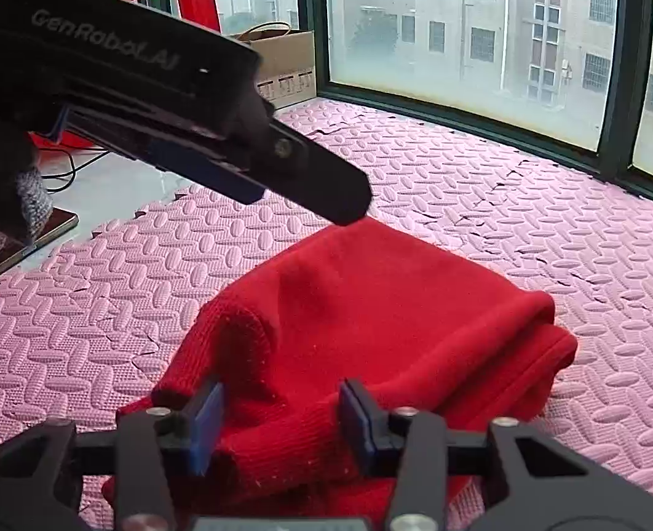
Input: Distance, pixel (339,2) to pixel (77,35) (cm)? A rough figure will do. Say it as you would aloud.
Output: eighty-eight centimetres
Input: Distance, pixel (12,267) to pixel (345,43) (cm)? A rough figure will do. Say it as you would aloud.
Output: seventy-four centimetres
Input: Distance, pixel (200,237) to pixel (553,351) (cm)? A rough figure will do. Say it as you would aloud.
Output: thirty-three centimetres
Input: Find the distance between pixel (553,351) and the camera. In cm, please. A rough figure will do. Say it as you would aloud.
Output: twenty-two centimetres
